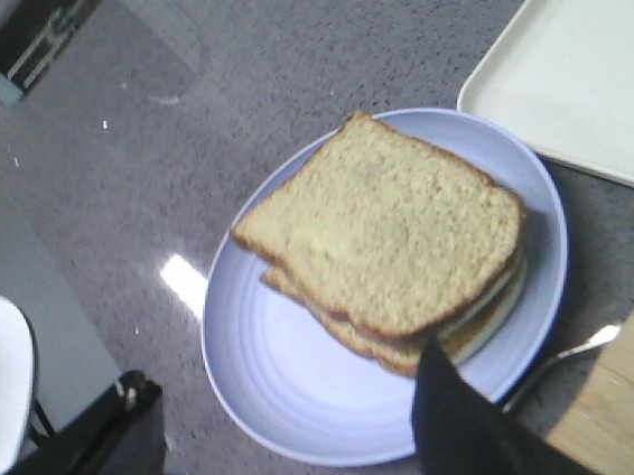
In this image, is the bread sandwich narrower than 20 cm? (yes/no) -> yes
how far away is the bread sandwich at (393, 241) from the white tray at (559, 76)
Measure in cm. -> 14.8
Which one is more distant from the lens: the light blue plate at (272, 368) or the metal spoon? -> light blue plate
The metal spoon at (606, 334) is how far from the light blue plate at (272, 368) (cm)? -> 18.0
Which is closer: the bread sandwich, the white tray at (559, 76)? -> bread sandwich
